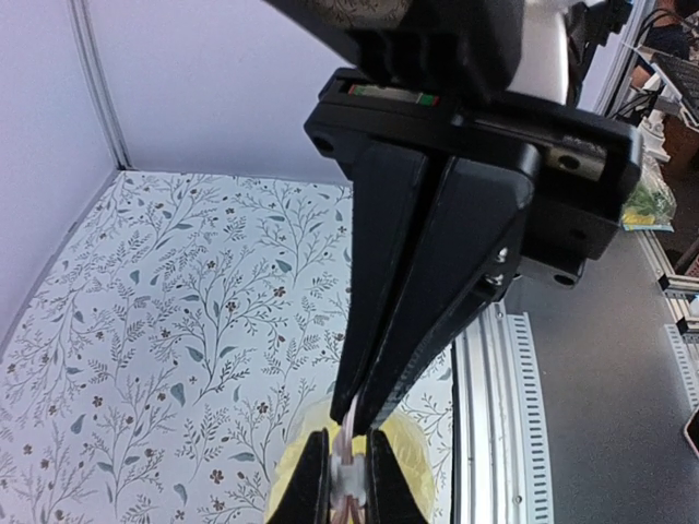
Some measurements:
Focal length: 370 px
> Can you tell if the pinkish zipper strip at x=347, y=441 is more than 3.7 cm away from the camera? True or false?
true
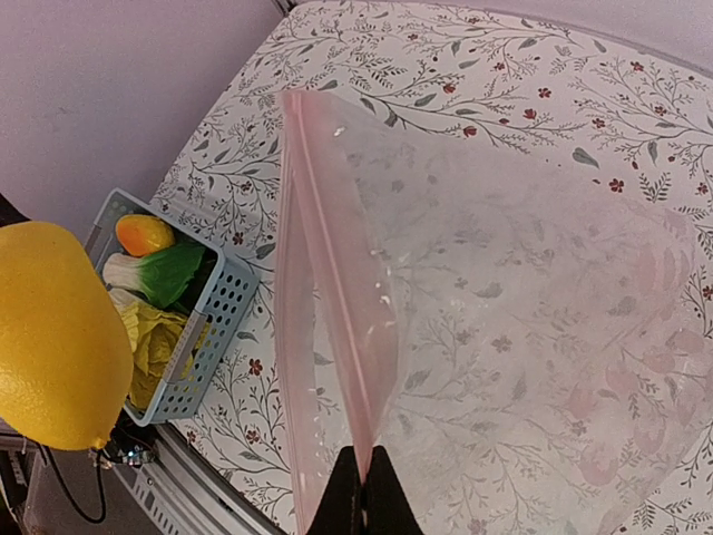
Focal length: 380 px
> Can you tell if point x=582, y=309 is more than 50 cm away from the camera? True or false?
false
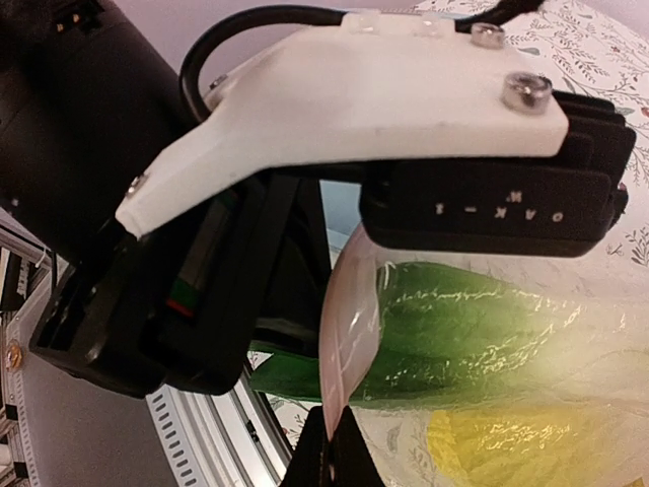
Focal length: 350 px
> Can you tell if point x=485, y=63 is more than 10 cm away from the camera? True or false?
false
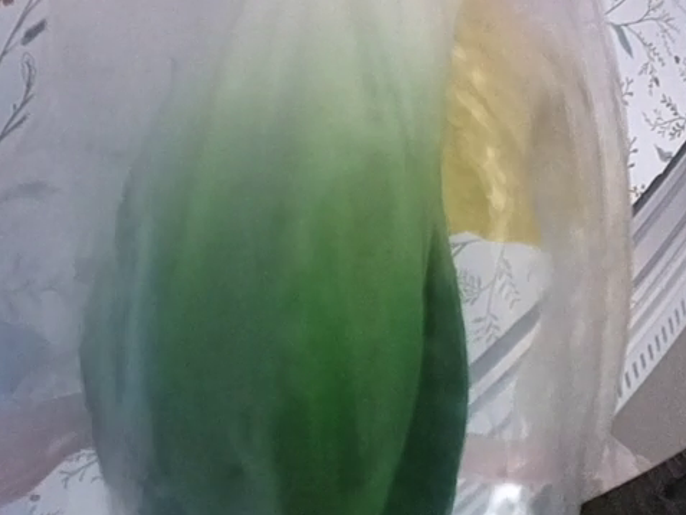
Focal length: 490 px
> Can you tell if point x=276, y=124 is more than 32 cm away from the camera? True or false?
false
